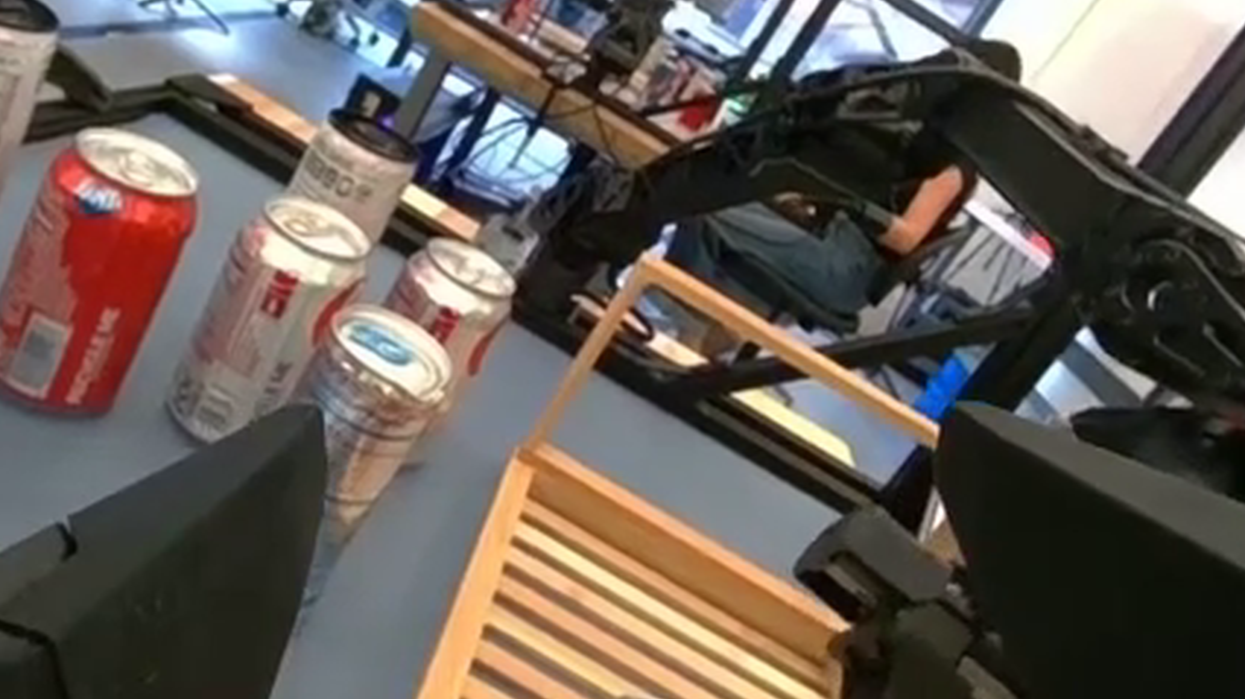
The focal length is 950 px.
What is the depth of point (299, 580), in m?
0.098
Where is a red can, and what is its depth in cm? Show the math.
Pixel: (115, 203)
Edge pixels: (34, 402), (146, 139)
Apparent size = sqrt((146 - 34)**2 + (402 - 139)**2) = 286 px
True size ~ 12.6 cm
Distance = focal length * true size / apparent size = 950 * 12.6 / 286 = 41.9 cm
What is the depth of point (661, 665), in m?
0.498
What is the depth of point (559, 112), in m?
1.955
